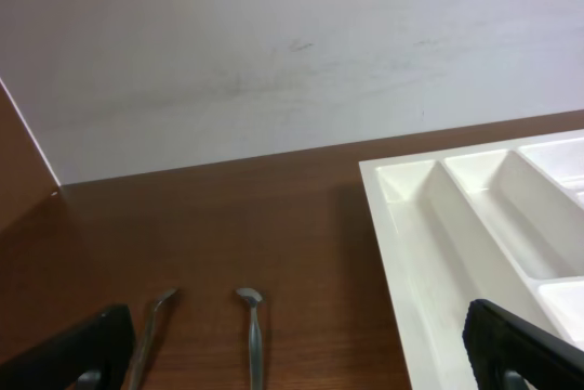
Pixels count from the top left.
<question>Along the hand's up/down axis, how far is the thin metal utensil @ <147, 336> from the gripper's pointing line?</question>
<answer>It's 0.179 metres down.</answer>
<question>How far in the gripper's pointing direction does the thin metal utensil @ <147, 336> lie beyond the fingertips?</question>
<answer>Looks like 0.155 metres.</answer>
<question>Is the target, the shiny metal spoon @ <249, 294>, left or right of where the fingers are?</question>
<answer>For the shiny metal spoon @ <249, 294>, it's left.</answer>
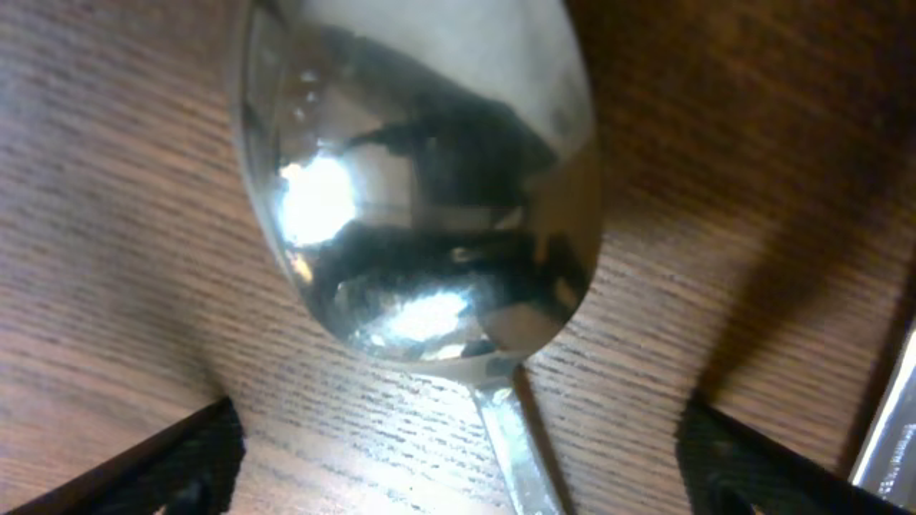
<question>Along the hand's up/down axis, how far is the shiny metal spoon @ <411, 102> from the gripper's pointing line?</question>
<answer>It's 0.065 metres up.</answer>
